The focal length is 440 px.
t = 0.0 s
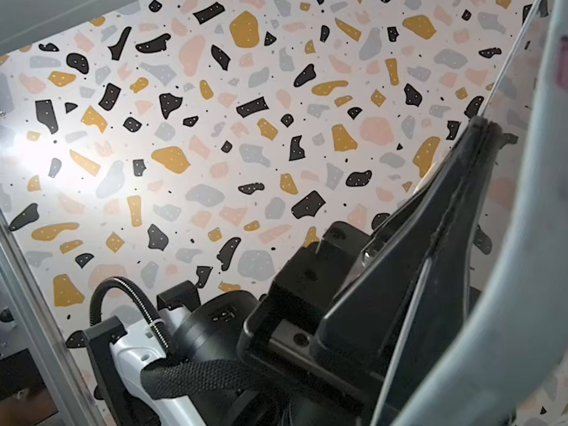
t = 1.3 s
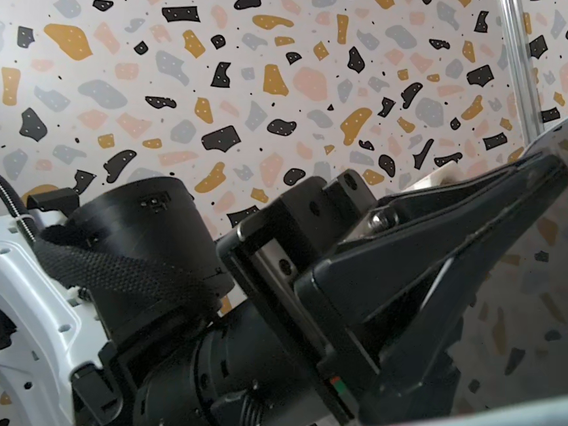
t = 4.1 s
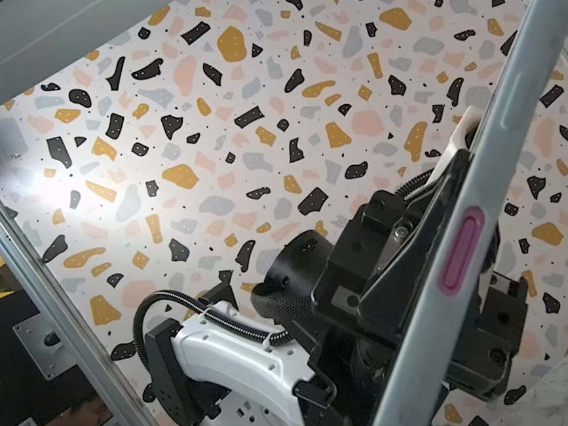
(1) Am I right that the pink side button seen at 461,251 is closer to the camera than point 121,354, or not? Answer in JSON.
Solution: {"result": true}
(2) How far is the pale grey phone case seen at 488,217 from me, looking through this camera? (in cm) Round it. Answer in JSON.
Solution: {"result_cm": 10}
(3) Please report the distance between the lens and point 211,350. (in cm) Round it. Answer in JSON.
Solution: {"result_cm": 43}
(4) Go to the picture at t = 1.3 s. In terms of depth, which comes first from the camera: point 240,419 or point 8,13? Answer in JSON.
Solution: {"result": "point 240,419"}
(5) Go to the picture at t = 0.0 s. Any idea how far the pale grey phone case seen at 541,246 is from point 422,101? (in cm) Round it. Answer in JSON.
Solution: {"result_cm": 80}
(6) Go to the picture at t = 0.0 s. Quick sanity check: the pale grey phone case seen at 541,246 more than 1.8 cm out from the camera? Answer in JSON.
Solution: {"result": true}
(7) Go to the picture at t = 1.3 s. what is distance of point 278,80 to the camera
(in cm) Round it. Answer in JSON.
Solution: {"result_cm": 78}
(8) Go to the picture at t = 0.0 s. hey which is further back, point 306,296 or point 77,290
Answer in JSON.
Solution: {"result": "point 77,290"}
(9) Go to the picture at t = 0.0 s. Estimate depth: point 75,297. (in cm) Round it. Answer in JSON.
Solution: {"result_cm": 81}
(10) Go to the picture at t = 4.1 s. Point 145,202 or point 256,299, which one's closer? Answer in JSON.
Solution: {"result": "point 256,299"}
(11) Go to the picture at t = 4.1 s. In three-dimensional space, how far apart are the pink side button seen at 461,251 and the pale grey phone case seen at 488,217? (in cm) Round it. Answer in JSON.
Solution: {"result_cm": 1}
